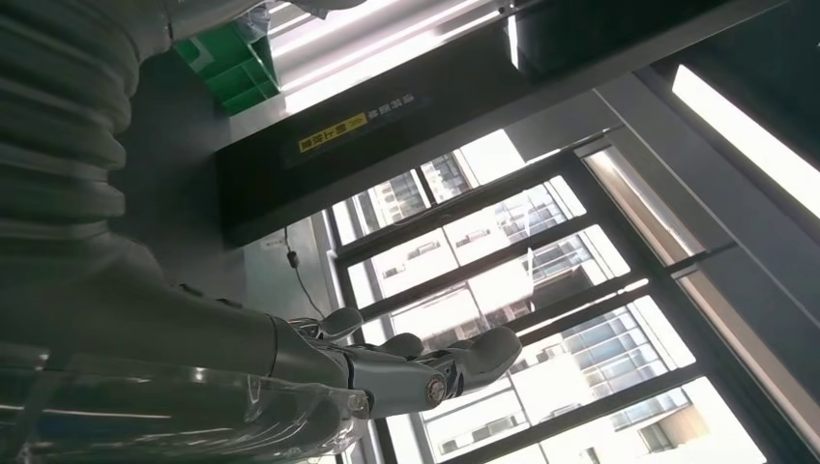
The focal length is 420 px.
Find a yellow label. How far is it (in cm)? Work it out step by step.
Position in the image: (357, 121)
Opposite edges: (300, 147), (365, 117)
Size in the image = √((365 - 300)² + (147 - 117)²) = 72 px
Actual size ≈ 8.5 cm
Depth = focal length × actual size / size in the image = 420 × 8.5 / 72 = 49.6 cm
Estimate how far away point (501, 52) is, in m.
0.47
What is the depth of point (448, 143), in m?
0.46
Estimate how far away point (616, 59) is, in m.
0.44
